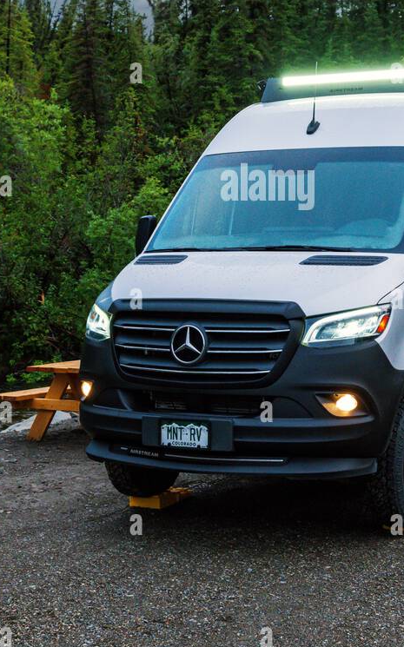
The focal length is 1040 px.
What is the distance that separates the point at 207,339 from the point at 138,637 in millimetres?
1822

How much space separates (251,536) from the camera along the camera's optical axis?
6.79 metres

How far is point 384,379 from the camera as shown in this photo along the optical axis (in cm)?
610

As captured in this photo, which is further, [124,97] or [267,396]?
[124,97]

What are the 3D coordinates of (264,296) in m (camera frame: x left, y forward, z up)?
(-0.37, 6.11, 0.16)

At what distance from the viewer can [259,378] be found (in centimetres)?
607

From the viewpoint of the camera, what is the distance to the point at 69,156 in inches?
1714

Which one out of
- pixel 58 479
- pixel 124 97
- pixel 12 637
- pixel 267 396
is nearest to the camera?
pixel 12 637

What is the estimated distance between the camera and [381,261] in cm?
637

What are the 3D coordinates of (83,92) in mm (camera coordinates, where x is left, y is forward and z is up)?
(7518, 65600, 14647)

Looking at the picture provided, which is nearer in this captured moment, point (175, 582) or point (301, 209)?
point (175, 582)

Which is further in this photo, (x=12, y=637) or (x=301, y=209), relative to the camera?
(x=301, y=209)

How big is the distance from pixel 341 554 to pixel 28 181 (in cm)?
1785

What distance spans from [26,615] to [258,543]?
173 cm

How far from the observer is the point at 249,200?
24.2 ft

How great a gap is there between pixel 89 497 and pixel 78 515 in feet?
2.02

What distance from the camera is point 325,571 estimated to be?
6.02 metres

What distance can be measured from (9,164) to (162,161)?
5548mm

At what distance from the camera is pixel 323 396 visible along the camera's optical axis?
19.7 feet

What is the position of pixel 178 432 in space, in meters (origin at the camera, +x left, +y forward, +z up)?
(0.14, 6.30, -0.65)

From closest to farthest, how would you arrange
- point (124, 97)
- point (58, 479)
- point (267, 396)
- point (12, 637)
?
point (12, 637) < point (267, 396) < point (58, 479) < point (124, 97)

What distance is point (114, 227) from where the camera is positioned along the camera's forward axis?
657 inches

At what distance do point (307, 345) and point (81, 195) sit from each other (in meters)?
13.8
